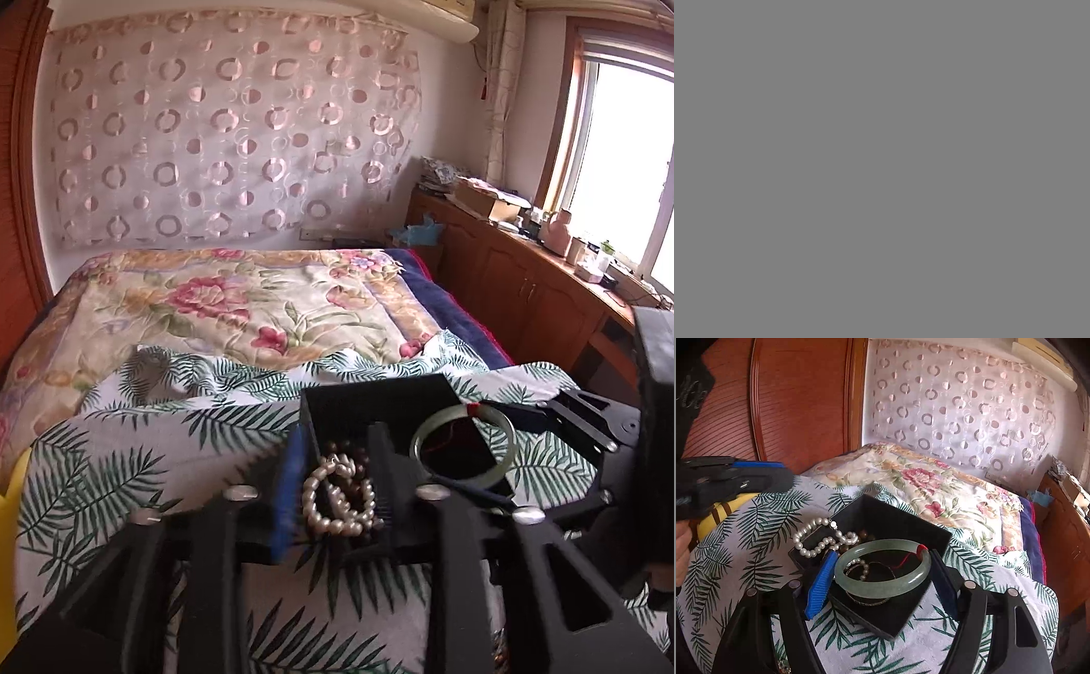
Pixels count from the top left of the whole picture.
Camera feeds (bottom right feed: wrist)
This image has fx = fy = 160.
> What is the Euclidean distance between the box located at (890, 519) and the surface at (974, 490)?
969 mm
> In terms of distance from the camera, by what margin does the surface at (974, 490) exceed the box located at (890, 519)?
736 mm
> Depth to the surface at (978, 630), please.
41 mm
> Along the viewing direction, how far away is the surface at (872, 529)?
222 mm
